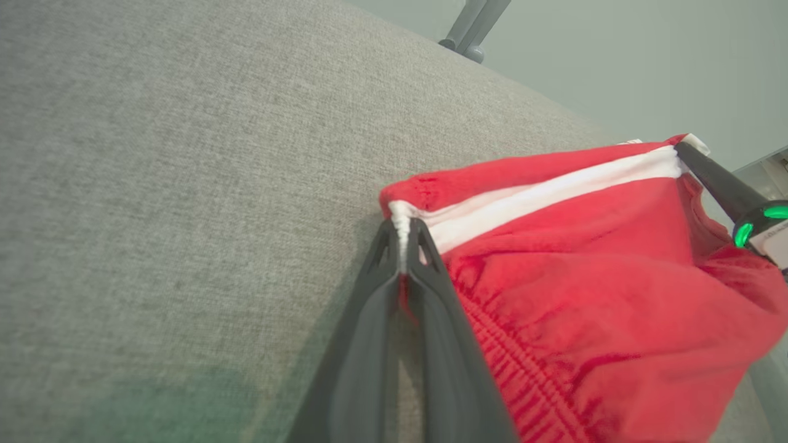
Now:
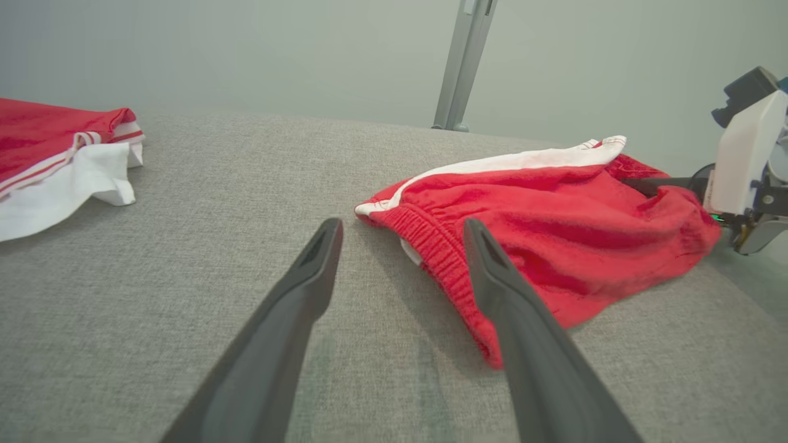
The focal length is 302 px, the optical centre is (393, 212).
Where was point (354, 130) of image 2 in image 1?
[368, 33]
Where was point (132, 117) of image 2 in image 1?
out of view
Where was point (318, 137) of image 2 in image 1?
[309, 32]
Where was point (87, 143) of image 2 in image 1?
out of view
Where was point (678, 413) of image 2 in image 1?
out of view
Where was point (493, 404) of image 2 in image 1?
out of view
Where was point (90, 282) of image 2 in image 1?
out of view
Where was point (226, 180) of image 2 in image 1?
[114, 98]
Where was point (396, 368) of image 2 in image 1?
out of view
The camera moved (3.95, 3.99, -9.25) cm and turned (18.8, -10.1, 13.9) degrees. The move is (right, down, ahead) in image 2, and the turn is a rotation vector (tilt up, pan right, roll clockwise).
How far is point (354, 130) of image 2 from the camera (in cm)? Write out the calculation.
Match in image 1: (368, 33)
Lens distortion: small
Corrected for the turn = (368, 33) rotated by (-18.8, 10.1, -13.9) degrees = (395, 152)
Shift in x = 395 - 354 = 41 px
Pixels from centre = 395 - 393 = 2 px
Depth = (focal length * move right - pixels from centre * move ahead) / shift = (302 * 3.95 - 2 * (-9.25)) / 41 = (1192.9 - (-18.5)) / 41 = 1211.4 / 41 = 29.5 cm
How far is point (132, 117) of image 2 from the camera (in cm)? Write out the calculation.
Match in image 1: out of view, so can't triangulate
Depth by eye ~ 21.4 cm
